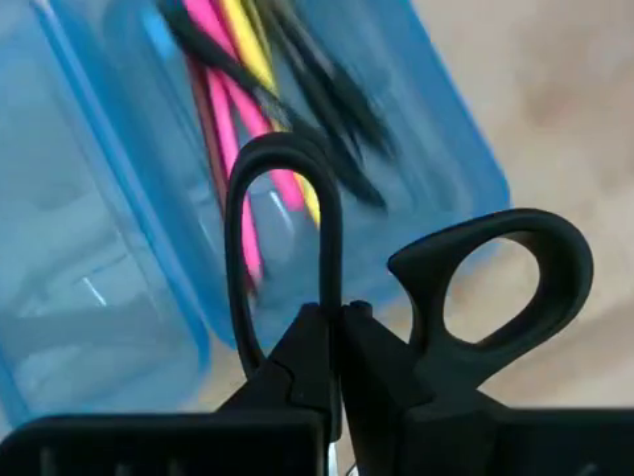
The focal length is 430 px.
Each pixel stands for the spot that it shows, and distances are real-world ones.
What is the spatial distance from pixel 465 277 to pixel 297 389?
0.528 feet

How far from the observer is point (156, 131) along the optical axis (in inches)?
8.46

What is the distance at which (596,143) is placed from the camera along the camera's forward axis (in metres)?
0.205

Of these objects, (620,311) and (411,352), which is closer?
(411,352)

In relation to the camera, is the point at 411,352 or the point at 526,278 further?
the point at 526,278

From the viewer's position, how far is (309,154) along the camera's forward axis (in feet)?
0.307

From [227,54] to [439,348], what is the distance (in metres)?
0.172

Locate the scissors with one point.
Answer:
(415, 311)

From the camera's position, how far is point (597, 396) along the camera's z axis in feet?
0.669

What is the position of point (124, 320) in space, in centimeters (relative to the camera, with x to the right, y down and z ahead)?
(-10.1, 4.3, 21.6)

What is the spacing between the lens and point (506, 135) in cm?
20.7

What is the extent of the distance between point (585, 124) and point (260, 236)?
0.525ft

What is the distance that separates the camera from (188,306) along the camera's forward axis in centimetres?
21.4

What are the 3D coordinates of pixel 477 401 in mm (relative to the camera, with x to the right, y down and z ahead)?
(23, 23, 62)

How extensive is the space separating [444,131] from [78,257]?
19.6 cm

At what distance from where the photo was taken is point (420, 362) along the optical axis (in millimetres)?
74

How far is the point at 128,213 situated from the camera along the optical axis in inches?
8.52
